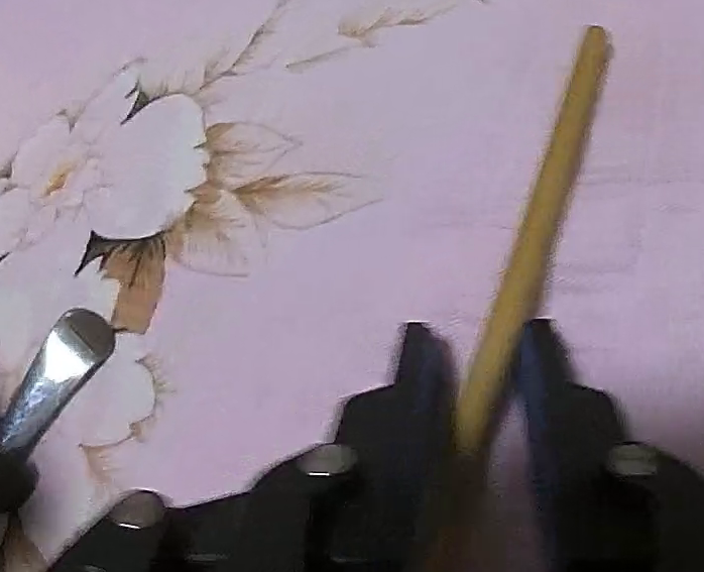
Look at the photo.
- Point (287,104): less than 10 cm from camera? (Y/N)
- N
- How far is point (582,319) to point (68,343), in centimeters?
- 13 cm
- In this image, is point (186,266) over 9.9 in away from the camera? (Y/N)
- N
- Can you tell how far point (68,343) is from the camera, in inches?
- 6 in
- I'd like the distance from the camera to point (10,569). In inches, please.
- 5 in
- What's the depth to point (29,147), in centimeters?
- 21 cm
